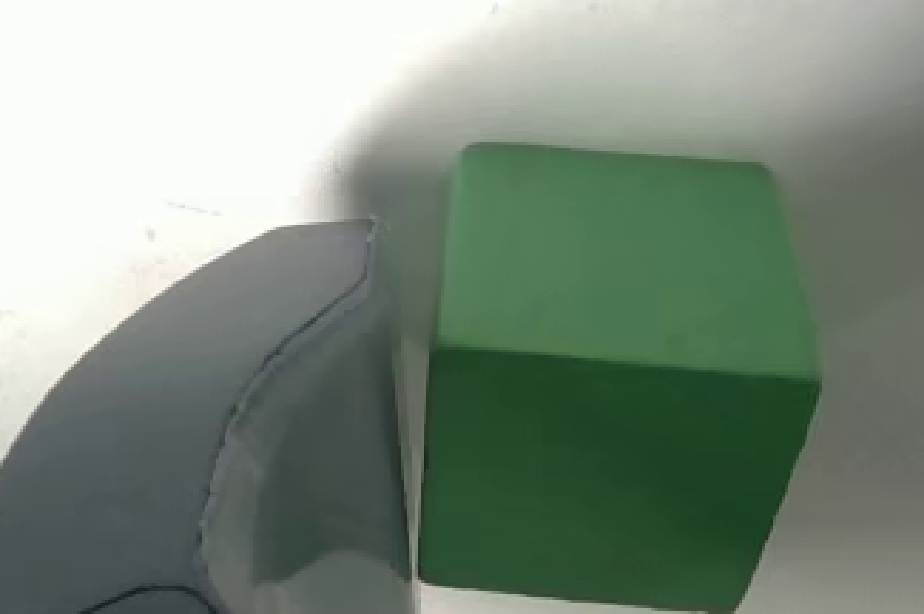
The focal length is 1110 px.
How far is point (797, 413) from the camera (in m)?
0.108
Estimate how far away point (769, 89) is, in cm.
13.2
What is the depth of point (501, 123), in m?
0.140
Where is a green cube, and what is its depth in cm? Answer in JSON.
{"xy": [618, 362], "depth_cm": 10.8}
